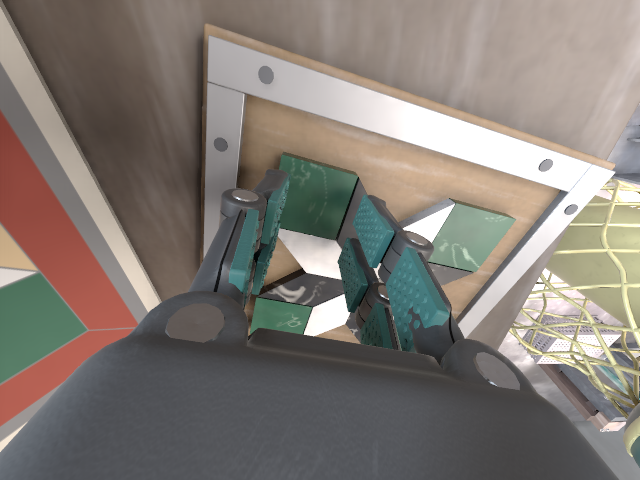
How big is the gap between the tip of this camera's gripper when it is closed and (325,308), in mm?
100

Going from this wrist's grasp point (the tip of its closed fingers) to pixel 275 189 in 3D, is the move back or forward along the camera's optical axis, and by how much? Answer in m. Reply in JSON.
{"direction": "back", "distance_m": 0.029}

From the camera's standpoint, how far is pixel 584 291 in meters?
0.678

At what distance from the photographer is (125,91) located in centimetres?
14.4

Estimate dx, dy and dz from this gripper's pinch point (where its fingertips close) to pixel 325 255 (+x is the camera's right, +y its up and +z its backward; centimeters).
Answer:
(0.6, -1.4, -4.8)

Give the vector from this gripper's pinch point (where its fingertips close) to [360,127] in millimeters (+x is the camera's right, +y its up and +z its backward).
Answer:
(25, 64, -7)

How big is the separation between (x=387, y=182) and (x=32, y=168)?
8.74 inches

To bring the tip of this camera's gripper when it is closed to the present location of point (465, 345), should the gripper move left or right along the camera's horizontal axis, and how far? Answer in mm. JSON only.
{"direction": "right", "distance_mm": 33}

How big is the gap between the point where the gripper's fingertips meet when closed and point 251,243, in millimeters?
70

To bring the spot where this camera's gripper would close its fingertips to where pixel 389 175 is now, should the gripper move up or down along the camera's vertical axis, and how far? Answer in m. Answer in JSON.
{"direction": "up", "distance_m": 0.041}

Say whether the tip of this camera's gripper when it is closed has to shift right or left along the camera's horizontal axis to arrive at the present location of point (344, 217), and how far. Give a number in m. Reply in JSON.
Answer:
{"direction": "right", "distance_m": 0.019}

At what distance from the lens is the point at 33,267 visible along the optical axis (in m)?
0.150

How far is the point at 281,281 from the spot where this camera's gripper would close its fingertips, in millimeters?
82

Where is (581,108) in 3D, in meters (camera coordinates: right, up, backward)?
(0.175, 0.088, -0.155)

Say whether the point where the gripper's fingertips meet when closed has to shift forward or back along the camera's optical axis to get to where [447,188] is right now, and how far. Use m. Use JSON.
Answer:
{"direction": "forward", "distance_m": 0.033}

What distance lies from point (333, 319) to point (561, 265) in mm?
897

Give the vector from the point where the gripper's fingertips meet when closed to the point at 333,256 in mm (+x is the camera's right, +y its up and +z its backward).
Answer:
(12, -15, -48)

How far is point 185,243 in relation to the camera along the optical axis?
7.91 inches

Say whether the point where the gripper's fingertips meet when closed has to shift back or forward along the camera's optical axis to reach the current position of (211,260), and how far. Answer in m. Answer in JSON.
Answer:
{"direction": "back", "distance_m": 0.071}

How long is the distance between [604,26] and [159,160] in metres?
0.288
